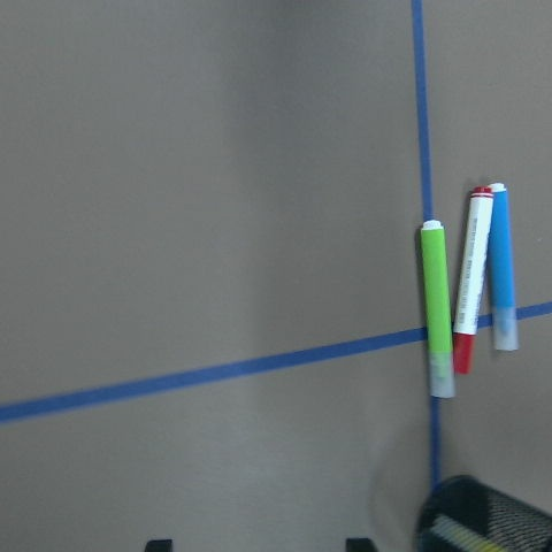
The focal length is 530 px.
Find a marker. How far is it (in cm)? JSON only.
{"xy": [480, 204], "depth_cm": 40.4}
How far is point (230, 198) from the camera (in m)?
0.329
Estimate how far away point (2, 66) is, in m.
0.272
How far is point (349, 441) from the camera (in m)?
0.379
